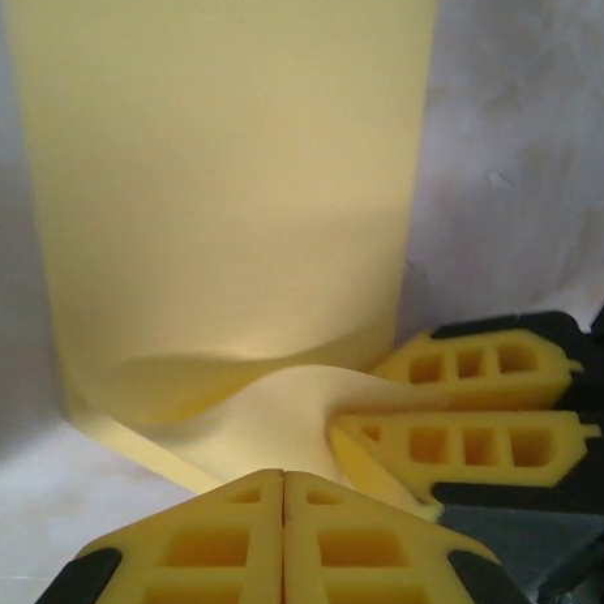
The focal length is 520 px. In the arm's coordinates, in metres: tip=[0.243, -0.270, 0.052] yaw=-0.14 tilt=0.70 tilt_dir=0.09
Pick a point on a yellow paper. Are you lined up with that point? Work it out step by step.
Yellow paper: at (223, 141)
Where the gripper would land if it went straight down: (182, 415)
Gap right in the image ≈ 0.014 m
Gap up in the image ≈ 0.061 m
Image right, in the arm's axes = (cos(yaw), sin(yaw)) = (cos(-0.14), sin(-0.14)) = (0.990, -0.140)
Image up, in the arm's axes = (-sin(yaw), cos(yaw)) = (0.140, 0.990)
Move = gap right × image right + gap up × image up = 0.014 × (0.990, -0.140) + 0.061 × (0.140, 0.990) = (0.022, 0.058) m
New position = tip + move = (0.243, -0.270) + (0.022, 0.058) = (0.265, -0.212) m
Distance to move = √(0.022² + 0.058²) = 0.062 m
Lined up (within 0.02 m)? 0.062 ≥ 0.02, so no
